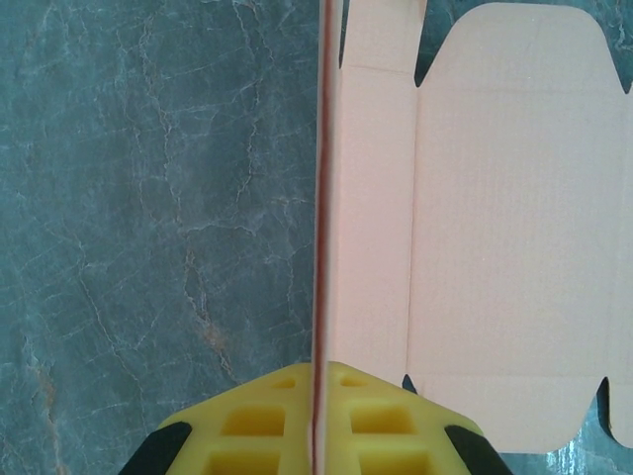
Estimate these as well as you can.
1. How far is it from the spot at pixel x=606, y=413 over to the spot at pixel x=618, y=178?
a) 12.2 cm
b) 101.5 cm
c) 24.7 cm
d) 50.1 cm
a) 12.2 cm
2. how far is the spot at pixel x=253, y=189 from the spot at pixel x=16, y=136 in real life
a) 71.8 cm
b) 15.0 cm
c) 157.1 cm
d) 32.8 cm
b) 15.0 cm
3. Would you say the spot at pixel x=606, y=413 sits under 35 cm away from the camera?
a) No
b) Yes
b) Yes
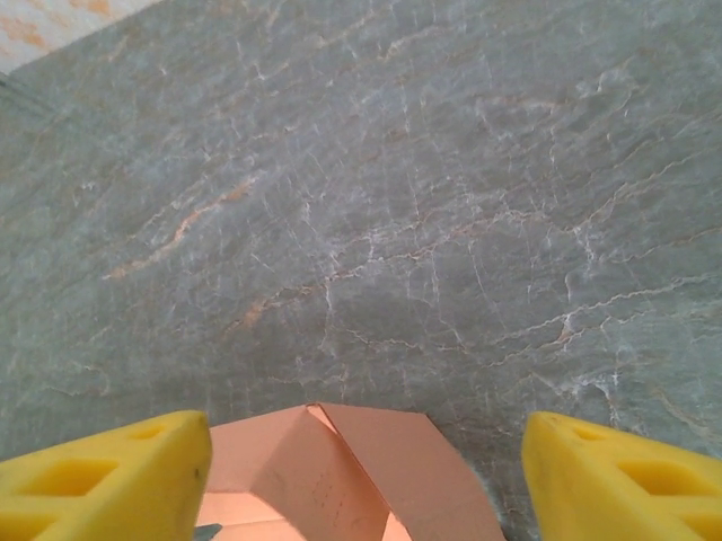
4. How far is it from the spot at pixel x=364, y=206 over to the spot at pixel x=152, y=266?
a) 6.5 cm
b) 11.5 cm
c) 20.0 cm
c) 20.0 cm
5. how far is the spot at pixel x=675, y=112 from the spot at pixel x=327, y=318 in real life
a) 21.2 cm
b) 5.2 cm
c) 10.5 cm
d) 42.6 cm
a) 21.2 cm
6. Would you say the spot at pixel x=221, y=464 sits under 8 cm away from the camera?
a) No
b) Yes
a) No
